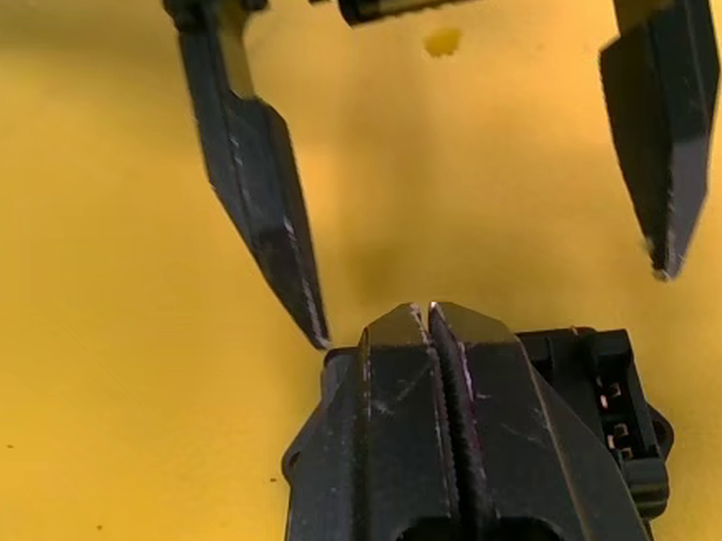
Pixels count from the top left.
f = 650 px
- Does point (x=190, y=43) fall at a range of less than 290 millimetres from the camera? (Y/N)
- Y
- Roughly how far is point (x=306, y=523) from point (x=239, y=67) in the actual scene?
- 9.8 centimetres
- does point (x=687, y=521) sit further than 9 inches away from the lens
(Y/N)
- N
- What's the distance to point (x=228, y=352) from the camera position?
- 14.8 centimetres
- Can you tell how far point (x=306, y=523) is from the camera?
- 5.8 centimetres
